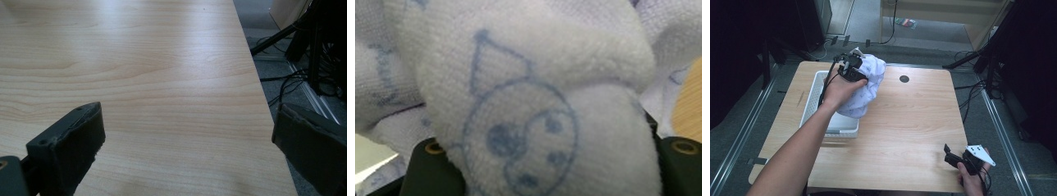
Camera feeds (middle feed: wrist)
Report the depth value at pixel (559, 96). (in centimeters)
6.4 cm

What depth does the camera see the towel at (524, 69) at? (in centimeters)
6.4 cm

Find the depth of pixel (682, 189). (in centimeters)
6.5 cm

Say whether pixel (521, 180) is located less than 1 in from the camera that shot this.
no

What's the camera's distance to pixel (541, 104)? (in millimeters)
64 mm

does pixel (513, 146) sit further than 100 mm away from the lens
no

